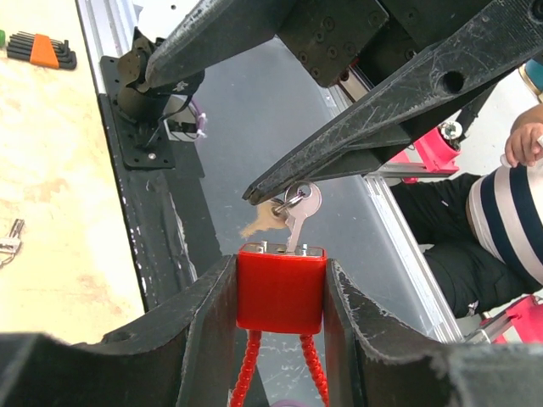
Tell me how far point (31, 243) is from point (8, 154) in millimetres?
113

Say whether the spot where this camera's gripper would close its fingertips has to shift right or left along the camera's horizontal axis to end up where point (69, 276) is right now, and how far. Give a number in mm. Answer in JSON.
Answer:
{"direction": "left", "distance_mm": 218}

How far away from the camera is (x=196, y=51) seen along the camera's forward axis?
142mm

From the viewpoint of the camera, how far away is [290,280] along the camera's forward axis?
0.131 m

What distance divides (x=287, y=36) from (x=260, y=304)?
0.127m

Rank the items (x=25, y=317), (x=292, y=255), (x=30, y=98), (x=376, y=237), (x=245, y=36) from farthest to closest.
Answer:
1. (x=376, y=237)
2. (x=30, y=98)
3. (x=25, y=317)
4. (x=245, y=36)
5. (x=292, y=255)

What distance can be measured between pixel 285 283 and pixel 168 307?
0.160 ft

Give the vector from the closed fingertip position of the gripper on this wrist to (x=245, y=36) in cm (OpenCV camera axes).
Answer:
(-1.5, -9.7, 0.8)

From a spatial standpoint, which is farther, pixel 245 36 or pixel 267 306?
pixel 245 36

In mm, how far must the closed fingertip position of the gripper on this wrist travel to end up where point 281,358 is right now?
370

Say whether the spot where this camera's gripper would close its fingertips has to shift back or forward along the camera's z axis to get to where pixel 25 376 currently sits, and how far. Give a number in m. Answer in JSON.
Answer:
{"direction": "back", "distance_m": 0.113}

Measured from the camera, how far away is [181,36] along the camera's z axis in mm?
132

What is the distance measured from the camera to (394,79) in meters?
0.121

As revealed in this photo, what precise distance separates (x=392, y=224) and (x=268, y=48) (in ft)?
1.638

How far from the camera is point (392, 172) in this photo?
2.805 ft

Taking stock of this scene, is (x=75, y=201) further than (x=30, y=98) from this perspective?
No

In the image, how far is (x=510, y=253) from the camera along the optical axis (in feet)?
2.968

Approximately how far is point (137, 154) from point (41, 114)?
11.9 cm

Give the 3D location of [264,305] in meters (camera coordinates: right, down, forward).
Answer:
(-0.002, 0.038, 0.135)

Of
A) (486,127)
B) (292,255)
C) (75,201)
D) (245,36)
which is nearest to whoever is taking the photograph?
(292,255)

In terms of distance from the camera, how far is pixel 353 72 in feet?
0.554

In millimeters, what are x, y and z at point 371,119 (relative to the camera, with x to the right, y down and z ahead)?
(35, -29, 124)

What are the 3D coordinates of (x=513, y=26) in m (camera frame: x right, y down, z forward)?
(0.073, -0.053, 0.104)

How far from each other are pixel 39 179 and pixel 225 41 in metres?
0.381

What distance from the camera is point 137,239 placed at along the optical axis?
45.8 cm

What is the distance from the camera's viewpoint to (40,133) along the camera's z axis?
0.466 m

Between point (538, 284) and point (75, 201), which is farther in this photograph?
point (538, 284)
